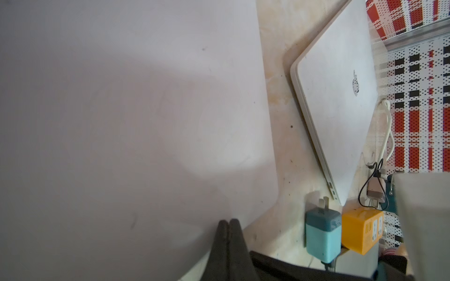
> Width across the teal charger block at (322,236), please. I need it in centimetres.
4.3 cm
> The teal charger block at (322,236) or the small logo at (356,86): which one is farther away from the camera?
the small logo
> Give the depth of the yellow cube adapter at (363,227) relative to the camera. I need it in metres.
0.241 m
